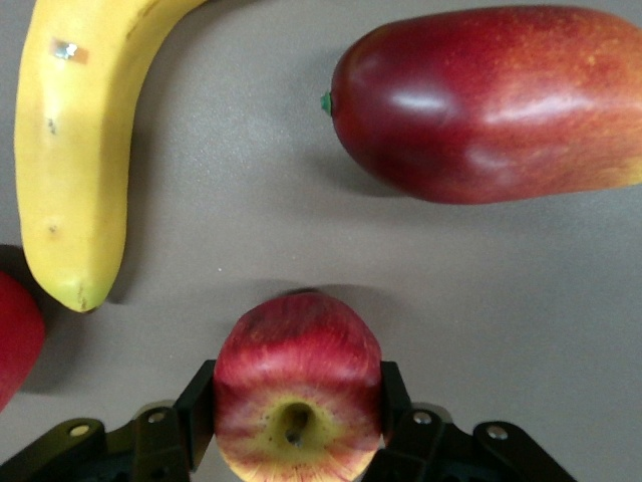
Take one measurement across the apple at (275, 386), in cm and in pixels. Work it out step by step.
True size ≈ 6.0 cm
Edges: (214, 386), (380, 386)
Apparent size = 380 − 214 = 166 px
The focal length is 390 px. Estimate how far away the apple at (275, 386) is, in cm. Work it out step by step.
Distance from the camera = focal length × true size ÷ apparent size = 390 × 6.0 ÷ 166 = 14.1 cm
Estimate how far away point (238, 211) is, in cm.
18.0
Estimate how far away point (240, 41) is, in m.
0.165
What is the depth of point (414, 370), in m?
0.193
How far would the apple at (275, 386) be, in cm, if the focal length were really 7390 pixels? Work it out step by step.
Distance from the camera = focal length × true size ÷ apparent size = 7390 × 6.0 ÷ 166 = 267.1 cm
